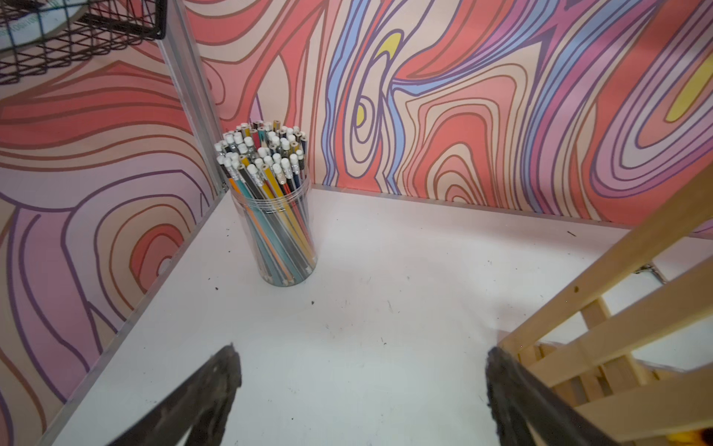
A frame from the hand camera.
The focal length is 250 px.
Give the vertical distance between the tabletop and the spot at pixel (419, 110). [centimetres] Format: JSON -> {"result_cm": 14.6}
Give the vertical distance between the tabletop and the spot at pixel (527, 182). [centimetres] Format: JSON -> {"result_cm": 4.2}
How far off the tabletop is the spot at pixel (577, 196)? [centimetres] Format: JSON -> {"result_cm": 2.6}
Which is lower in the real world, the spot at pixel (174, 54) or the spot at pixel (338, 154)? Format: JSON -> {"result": "spot at pixel (338, 154)"}
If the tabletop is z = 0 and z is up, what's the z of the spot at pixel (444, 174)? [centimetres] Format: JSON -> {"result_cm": 4.0}
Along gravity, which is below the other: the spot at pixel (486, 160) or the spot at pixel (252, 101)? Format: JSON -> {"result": "spot at pixel (486, 160)"}
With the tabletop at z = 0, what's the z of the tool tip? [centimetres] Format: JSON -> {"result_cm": 20.9}
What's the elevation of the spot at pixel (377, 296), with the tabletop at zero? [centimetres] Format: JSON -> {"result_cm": 0.0}
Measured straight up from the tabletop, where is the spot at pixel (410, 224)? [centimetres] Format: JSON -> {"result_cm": 0.0}
